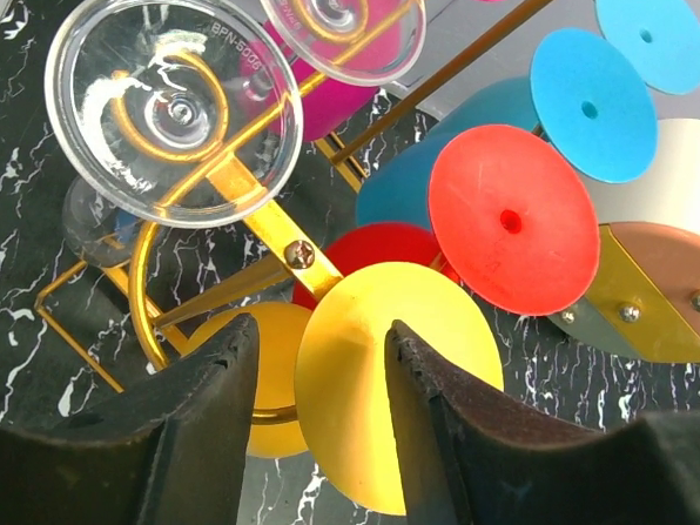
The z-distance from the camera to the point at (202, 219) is 5 in.
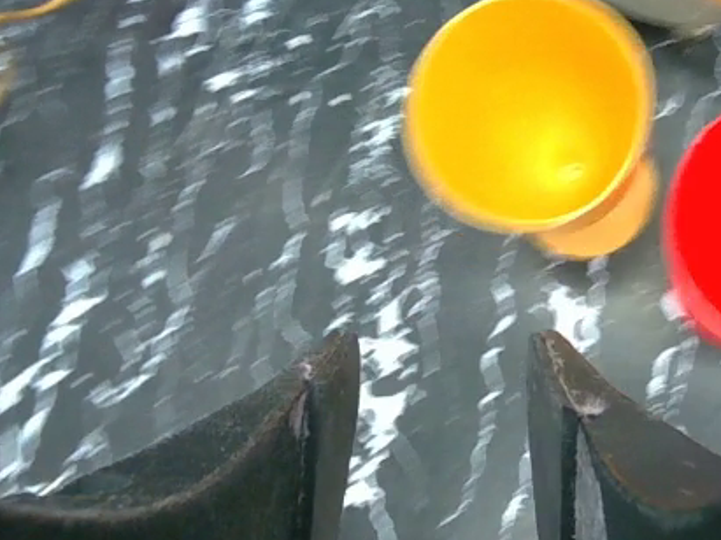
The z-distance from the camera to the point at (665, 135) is 15 in.
